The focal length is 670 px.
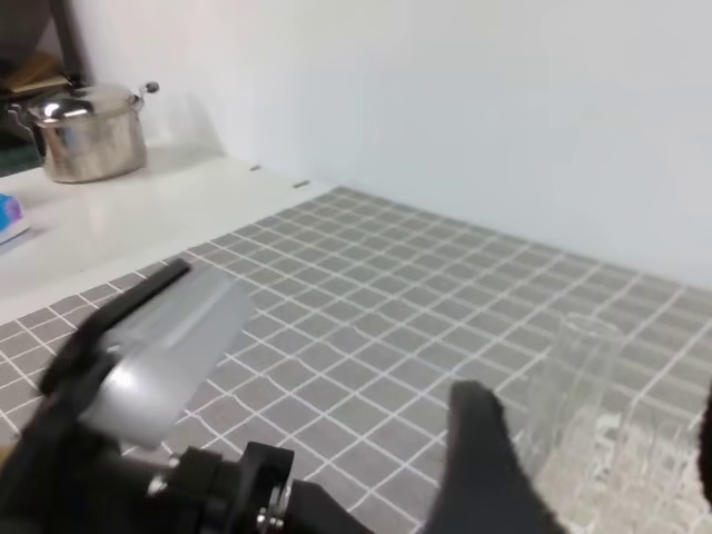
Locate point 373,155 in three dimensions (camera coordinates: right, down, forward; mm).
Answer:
(44, -197, 1016)

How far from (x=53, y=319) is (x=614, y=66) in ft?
2.187

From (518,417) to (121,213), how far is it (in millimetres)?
743

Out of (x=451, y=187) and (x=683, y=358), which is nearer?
(x=683, y=358)

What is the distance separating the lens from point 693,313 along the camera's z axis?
69.5 centimetres

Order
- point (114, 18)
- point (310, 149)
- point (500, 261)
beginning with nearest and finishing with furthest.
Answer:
point (500, 261) → point (310, 149) → point (114, 18)

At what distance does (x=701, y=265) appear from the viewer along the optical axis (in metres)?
0.726

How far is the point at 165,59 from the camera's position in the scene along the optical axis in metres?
1.336

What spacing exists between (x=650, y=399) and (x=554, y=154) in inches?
13.15

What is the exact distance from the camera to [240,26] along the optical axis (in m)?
1.122

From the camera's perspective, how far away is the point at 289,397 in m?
0.612

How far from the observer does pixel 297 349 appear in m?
0.679

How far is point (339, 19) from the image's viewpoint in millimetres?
957

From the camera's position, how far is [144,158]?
1.323m

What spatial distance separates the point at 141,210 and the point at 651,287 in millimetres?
744

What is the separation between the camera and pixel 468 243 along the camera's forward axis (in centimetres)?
87.6

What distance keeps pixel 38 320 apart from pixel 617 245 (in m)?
0.667

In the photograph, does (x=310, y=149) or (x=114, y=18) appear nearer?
(x=310, y=149)

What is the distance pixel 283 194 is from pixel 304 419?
1.902 ft

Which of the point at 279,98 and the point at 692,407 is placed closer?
the point at 692,407

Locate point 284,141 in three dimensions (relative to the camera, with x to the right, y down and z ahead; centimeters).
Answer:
(-10.3, -24.7, 116.1)

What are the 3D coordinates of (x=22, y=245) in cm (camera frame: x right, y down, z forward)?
(-46.3, -5.9, 98.3)

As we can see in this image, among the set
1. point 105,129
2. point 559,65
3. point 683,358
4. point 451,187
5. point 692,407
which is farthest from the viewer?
point 105,129
